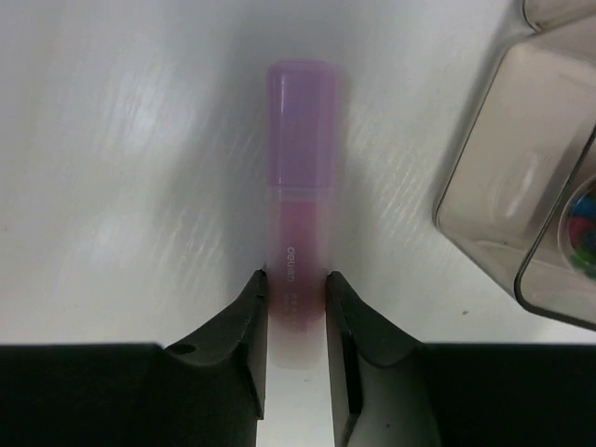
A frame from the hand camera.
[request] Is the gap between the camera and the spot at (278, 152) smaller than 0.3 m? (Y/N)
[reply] Y.
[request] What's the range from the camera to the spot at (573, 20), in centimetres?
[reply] The depth is 12.4 cm.
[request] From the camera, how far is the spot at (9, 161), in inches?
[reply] Maybe 5.3 in.
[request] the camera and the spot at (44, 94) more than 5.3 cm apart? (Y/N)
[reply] Y.
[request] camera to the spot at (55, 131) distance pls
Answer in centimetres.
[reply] Its depth is about 13.2 cm.
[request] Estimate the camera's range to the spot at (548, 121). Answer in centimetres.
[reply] Approximately 13.3 cm.
